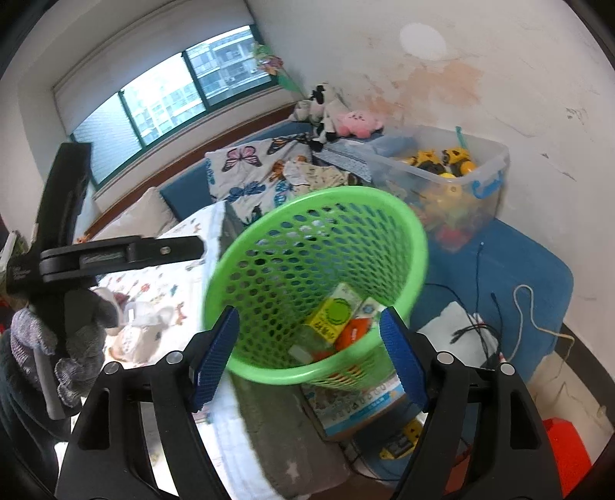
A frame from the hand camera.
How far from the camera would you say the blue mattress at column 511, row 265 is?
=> 46.0 cm, roughly.
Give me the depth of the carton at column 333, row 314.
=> 37.5 cm or so.
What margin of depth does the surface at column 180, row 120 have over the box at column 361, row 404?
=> Estimated 132.6 cm.
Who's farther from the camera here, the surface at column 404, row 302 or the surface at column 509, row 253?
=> The surface at column 509, row 253 is the more distant one.
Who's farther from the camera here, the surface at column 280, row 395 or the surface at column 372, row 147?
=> The surface at column 372, row 147 lies farther out.
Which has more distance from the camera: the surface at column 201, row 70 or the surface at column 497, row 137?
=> The farther one is the surface at column 201, row 70.
